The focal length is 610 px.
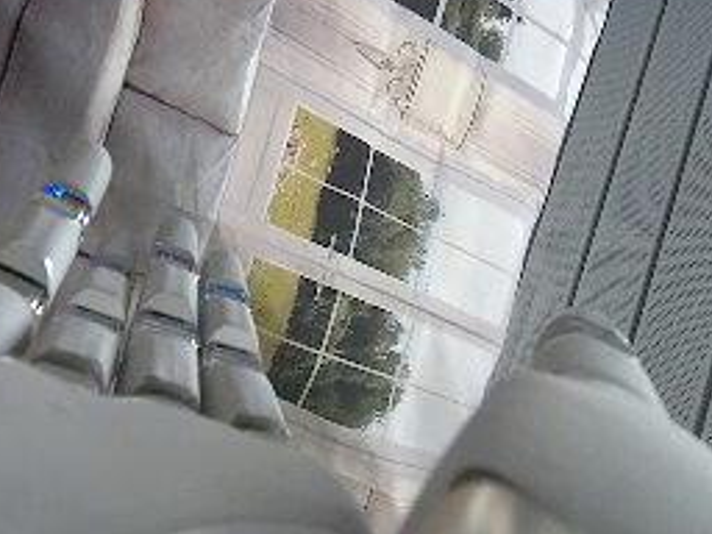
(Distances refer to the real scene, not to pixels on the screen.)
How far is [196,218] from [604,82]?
5.623ft

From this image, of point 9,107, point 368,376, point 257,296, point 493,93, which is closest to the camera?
point 9,107

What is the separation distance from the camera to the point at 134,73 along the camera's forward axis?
657 mm

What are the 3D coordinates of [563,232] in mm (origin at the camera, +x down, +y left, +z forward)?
(-97, -584, 1926)

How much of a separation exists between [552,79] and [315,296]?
50.9 centimetres

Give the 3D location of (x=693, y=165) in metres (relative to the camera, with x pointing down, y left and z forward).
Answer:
(-0.238, -0.823, 1.702)

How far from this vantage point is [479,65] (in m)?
0.928

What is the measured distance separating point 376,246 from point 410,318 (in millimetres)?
105

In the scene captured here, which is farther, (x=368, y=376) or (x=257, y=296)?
(x=368, y=376)

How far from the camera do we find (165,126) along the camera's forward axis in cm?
67.5

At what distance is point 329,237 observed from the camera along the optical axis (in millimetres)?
788

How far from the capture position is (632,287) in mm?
1684

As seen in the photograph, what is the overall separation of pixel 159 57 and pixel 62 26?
10.8 cm

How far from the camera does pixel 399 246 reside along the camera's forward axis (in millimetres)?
848

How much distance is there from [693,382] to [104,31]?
1375 mm

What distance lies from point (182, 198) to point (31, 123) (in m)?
0.181

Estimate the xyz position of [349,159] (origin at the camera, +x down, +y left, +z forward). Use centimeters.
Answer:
(-13.0, 1.4, 81.3)

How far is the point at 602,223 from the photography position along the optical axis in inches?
72.17

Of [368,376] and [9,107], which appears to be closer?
[9,107]

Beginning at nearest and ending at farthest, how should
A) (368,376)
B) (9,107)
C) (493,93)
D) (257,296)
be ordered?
1. (9,107)
2. (257,296)
3. (368,376)
4. (493,93)

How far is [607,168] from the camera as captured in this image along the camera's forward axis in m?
1.904

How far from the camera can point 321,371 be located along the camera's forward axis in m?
0.788
